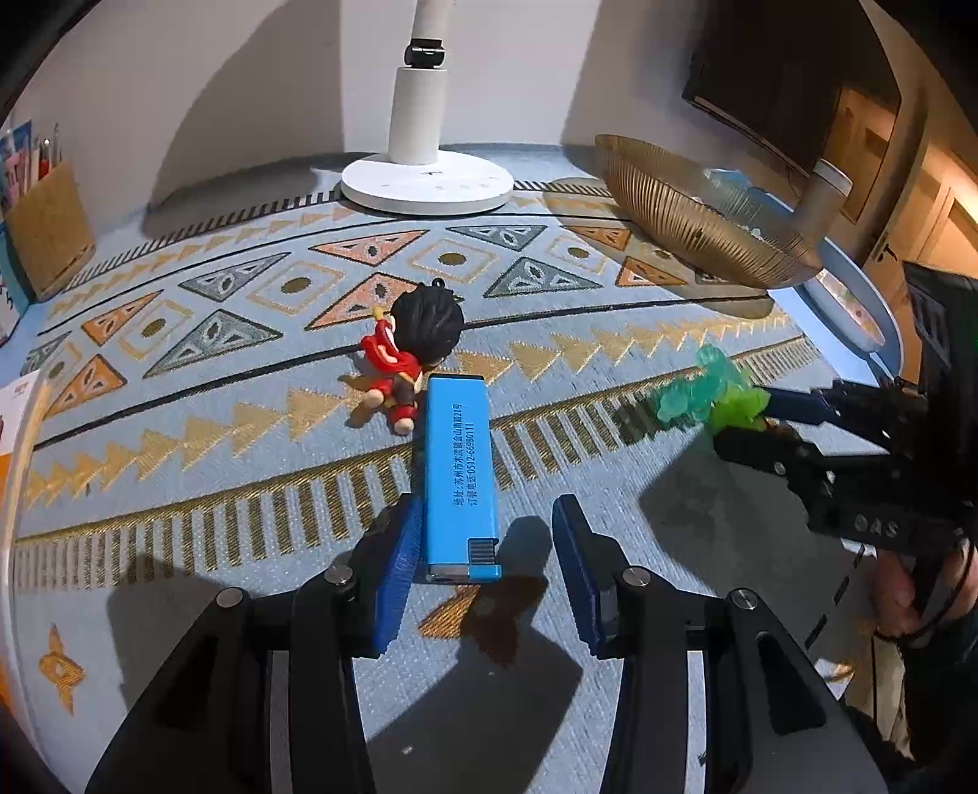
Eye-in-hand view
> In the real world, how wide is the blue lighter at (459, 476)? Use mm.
about 24 millimeters
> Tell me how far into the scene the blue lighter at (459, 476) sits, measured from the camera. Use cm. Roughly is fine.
about 12 centimeters
